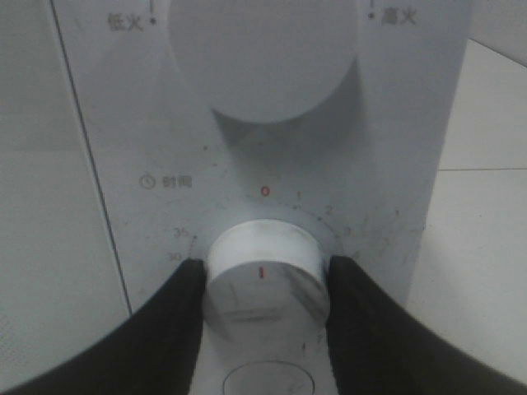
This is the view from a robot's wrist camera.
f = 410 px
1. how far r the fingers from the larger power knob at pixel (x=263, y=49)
That's about 2.8 inches.
